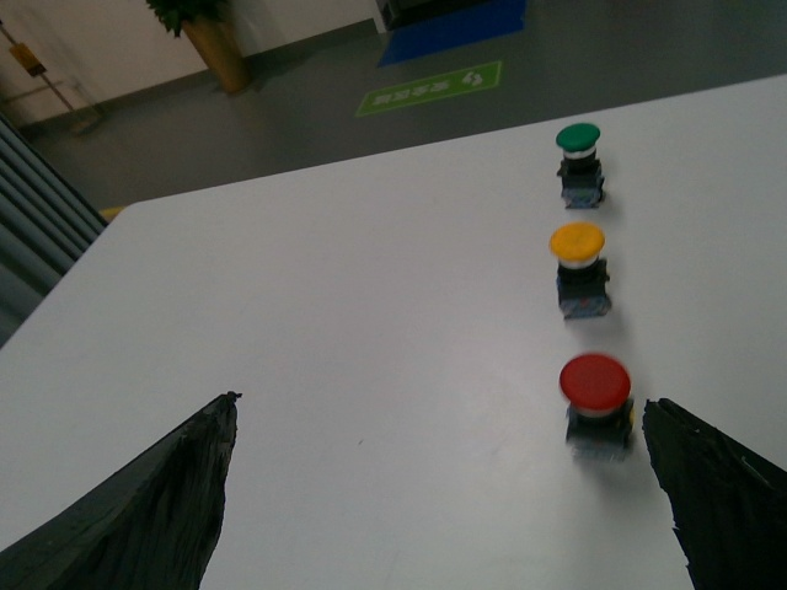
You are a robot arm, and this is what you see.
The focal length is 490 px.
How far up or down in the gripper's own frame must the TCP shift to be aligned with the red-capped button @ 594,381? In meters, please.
The up/down offset of the red-capped button @ 594,381 from the tool axis, in gripper coordinates, is 0.113 m down.

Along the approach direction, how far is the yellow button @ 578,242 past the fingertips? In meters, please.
Estimated 0.261 m.

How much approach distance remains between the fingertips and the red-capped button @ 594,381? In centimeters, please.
Something like 14.7 cm.

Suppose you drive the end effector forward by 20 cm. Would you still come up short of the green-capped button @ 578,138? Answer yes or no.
Yes

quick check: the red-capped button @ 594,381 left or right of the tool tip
Right, that's it.

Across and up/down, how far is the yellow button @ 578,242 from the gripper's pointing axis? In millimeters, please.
To line the gripper up with the yellow button @ 578,242 in its own frame, it should move 128 mm right and 74 mm down.

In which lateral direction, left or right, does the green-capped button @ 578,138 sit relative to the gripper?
For the green-capped button @ 578,138, it's right.

